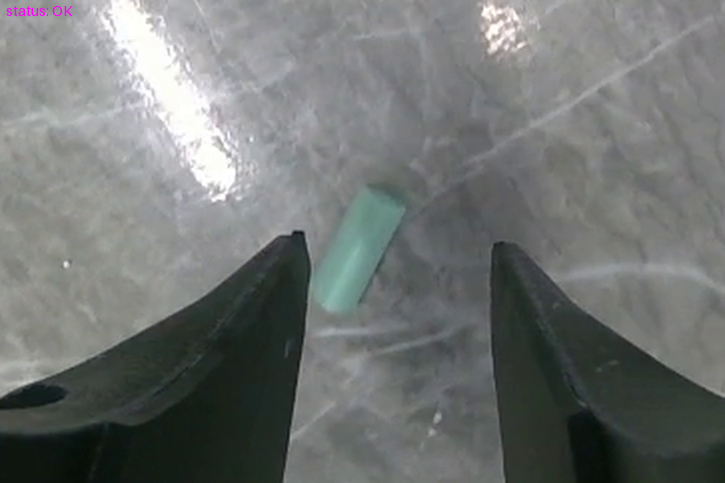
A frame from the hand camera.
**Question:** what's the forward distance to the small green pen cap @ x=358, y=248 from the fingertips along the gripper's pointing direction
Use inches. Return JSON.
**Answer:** {"answer_in": 1.0}

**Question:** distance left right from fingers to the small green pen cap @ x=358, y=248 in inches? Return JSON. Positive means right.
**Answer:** {"right_in": -0.5}

